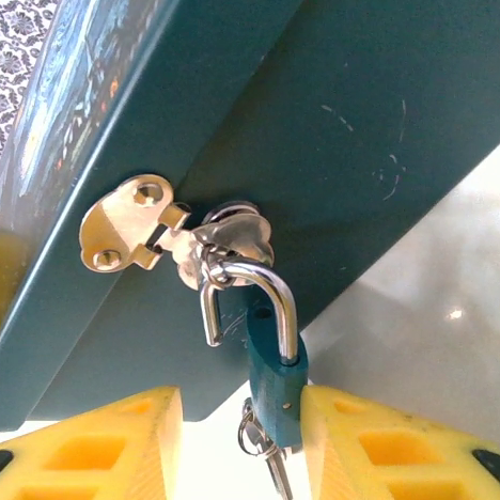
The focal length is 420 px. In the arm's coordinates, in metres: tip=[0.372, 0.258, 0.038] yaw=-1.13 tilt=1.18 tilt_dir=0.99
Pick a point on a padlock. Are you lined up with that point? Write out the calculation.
Padlock: at (275, 388)
Spot straight below the gripper: (265, 408)
Offset right in the picture: about 0.008 m
Offset up in the picture: about 0.004 m
Picture right, in the arm's axes = (cos(yaw), sin(yaw)) = (cos(-1.13), sin(-1.13)) = (0.427, -0.904)
Picture up, in the arm's axes = (-sin(yaw), cos(yaw)) = (0.904, 0.427)
Move = offset right * picture right + offset up * picture up = 0.008 * (0.427, -0.904) + 0.004 * (0.904, 0.427) = (0.007, -0.006) m
Target = tip + move = (0.372, 0.258) + (0.007, -0.006) = (0.379, 0.252) m
Length of the move = sqrt(0.007^2 + (-0.006)^2) = 0.009 m
Lined up (within 0.02 m)? 0.009 < 0.02, so yes
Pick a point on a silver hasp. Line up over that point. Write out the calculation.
Silver hasp: at (123, 235)
Spot straight below the gripper: (265, 408)
Offset right in the picture: about 0.012 m (measured parallel to the ground, though from here the point appears left of the landing spot)
Offset up in the picture: about 0.026 m
Picture right, in the arm's axes = (cos(yaw), sin(yaw)) = (cos(-1.13), sin(-1.13)) = (0.427, -0.904)
Picture up, in the arm's axes = (-sin(yaw), cos(yaw)) = (0.904, 0.427)
Move = offset right * picture right + offset up * picture up = 0.012 * (0.427, -0.904) + 0.026 * (0.904, 0.427) = (0.029, 0.000) m
Target = tip + move = (0.372, 0.258) + (0.029, 0.000) = (0.401, 0.258) m
Length of the move = sqrt(0.029^2 + 0.000^2) = 0.029 m
Lined up to begin with (within 0.02 m)? 0.029 >= 0.02, so no
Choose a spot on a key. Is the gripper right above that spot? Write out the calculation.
Key: at (277, 469)
Spot straight below the gripper: (265, 408)
Offset right in the picture: about -0.019 m (measured parallel to the ground, though from here the point appears right of the landing spot)
Offset up in the picture: about -0.013 m
Picture right, in the arm's axes = (cos(yaw), sin(yaw)) = (cos(-1.13), sin(-1.13)) = (0.427, -0.904)
Picture up, in the arm's axes = (-sin(yaw), cos(yaw)) = (0.904, 0.427)
Move = offset right * picture right + offset up * picture up = -0.019 * (0.427, -0.904) + (-0.013) * (0.904, 0.427) = (-0.020, 0.012) m
Target = tip + move = (0.372, 0.258) + (-0.020, 0.012) = (0.352, 0.270) m
Length of the move = sqrt((-0.020)^2 + 0.012^2) = 0.023 m
Lined up (within 0.02 m)? 0.023 >= 0.02, so no
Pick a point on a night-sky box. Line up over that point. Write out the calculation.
Night-sky box: at (326, 126)
Spot straight below the gripper: (265, 408)
Offset right in the picture: about 0.042 m
Offset up in the picture: about 0.044 m
Picture right, in the arm's axes = (cos(yaw), sin(yaw)) = (cos(-1.13), sin(-1.13)) = (0.427, -0.904)
Picture up, in the arm's axes = (-sin(yaw), cos(yaw)) = (0.904, 0.427)
Move = offset right * picture right + offset up * picture up = 0.042 * (0.427, -0.904) + 0.044 * (0.904, 0.427) = (0.058, -0.019) m
Target = tip + move = (0.372, 0.258) + (0.058, -0.019) = (0.430, 0.239) m
Length of the move = sqrt(0.058^2 + (-0.019)^2) = 0.061 m
Lined up to begin with (within 0.02 m)? 0.061 >= 0.02, so no
